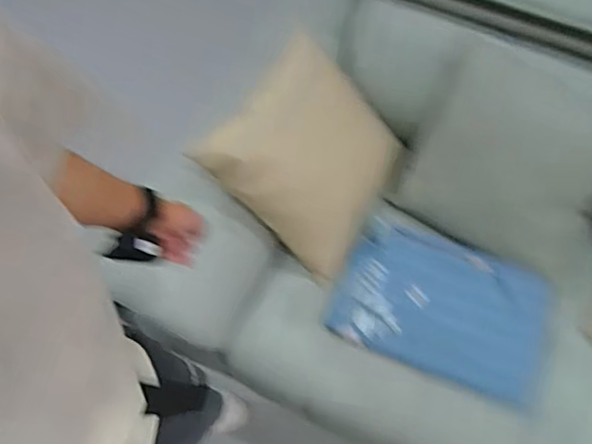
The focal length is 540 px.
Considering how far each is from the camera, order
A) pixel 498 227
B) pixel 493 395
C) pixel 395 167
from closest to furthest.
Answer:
pixel 493 395, pixel 498 227, pixel 395 167

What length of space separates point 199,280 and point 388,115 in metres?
0.56

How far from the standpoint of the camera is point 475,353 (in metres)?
1.05

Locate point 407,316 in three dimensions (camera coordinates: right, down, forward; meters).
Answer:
(0.231, 0.195, 1.093)

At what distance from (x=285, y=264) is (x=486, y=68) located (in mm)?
597

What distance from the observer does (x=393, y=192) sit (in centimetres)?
120.2

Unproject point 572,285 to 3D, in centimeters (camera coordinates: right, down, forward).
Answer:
(55.6, 12.9, 105.2)

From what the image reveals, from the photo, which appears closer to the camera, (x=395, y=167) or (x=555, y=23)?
(x=555, y=23)

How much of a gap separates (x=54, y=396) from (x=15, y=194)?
0.13m

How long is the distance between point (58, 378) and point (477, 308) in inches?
35.92

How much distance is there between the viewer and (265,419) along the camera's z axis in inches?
60.55

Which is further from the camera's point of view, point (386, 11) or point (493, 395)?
point (386, 11)

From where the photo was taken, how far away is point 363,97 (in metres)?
1.22

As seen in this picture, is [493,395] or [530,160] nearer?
[493,395]

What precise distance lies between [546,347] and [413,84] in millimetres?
618

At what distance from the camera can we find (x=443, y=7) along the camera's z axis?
3.660 feet

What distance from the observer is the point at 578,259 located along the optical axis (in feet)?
3.42

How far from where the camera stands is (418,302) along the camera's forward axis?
1.10 meters

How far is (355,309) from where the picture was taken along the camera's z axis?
1.09 metres

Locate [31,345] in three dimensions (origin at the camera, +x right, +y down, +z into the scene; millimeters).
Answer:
(-148, 69, 309)

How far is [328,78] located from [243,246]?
0.42m

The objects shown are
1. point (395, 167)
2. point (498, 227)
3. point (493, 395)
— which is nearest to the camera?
point (493, 395)

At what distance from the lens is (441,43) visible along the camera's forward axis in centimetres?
114.4
